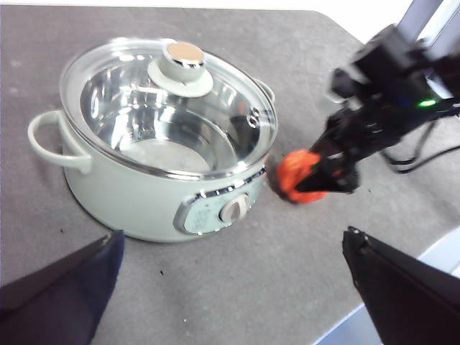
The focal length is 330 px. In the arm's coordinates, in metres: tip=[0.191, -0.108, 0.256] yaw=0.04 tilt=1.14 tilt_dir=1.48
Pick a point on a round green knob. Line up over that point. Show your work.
Round green knob: pixel (186, 59)
Where the gripper would land: below the image
Offset right in the image ≈ -0.034 m
Offset up in the image ≈ 0.243 m
Image right, in the arm's axes = (cos(yaw), sin(yaw)) = (cos(0.04), sin(0.04)) = (0.999, 0.040)
Image up, in the arm's axes = (-sin(yaw), cos(yaw)) = (-0.040, 0.999)
Move = offset right × image right + offset up × image up = -0.034 × (0.999, 0.040) + 0.243 × (-0.040, 0.999) = (-0.044, 0.241) m
Target = tip + move = (0.191, -0.108) + (-0.044, 0.241) = (0.147, 0.133) m
Distance to move = √((-0.044)² + 0.241²) = 0.245 m
Lined up already (within 0.02 m)? 0.245 ≥ 0.02, so no
